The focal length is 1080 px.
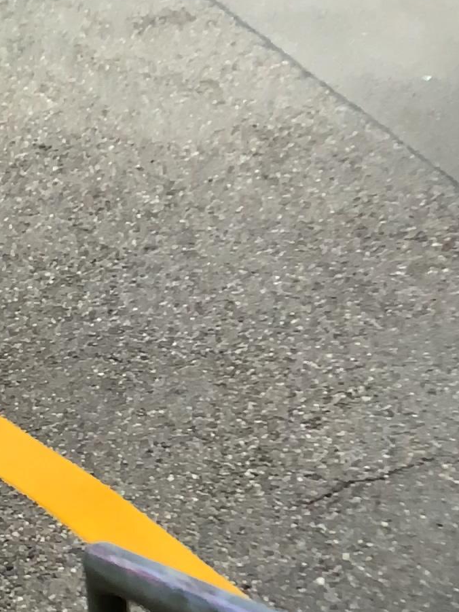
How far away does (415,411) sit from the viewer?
2.86 metres

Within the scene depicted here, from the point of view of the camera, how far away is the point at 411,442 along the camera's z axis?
2755 mm

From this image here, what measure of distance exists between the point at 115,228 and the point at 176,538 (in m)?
1.47

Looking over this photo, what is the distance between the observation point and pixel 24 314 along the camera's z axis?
128 inches

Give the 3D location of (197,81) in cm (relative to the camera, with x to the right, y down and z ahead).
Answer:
(-14, -97, 472)

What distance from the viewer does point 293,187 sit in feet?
12.8

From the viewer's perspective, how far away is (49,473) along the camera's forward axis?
255 centimetres

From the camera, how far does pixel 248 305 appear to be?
3.29m

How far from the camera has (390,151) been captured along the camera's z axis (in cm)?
417

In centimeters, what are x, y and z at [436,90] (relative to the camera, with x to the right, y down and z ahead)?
(90, -93, 470)

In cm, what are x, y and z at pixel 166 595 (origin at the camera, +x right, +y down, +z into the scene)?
(-5, 25, 91)

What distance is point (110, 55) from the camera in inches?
195

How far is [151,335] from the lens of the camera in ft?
10.4
